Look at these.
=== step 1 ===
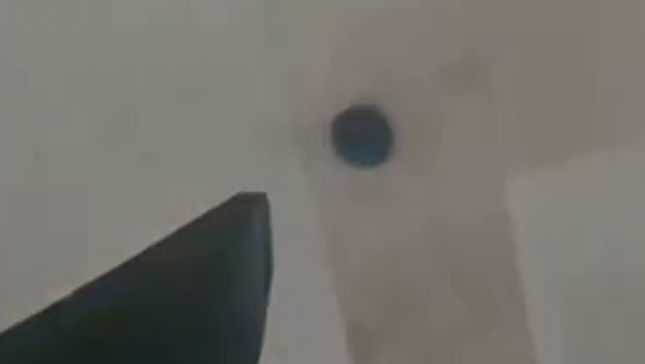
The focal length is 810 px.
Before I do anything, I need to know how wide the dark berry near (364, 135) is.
roughly 1.5 centimeters

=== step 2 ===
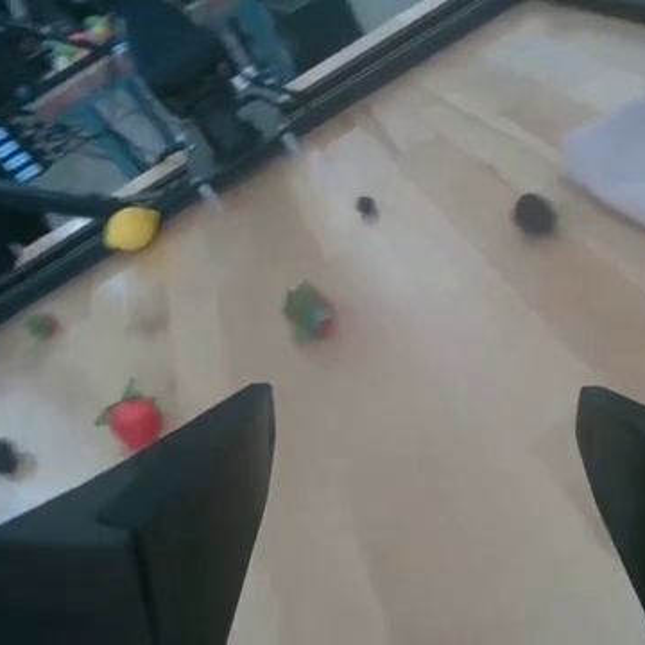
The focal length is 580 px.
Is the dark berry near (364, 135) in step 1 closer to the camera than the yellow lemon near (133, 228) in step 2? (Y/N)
Y

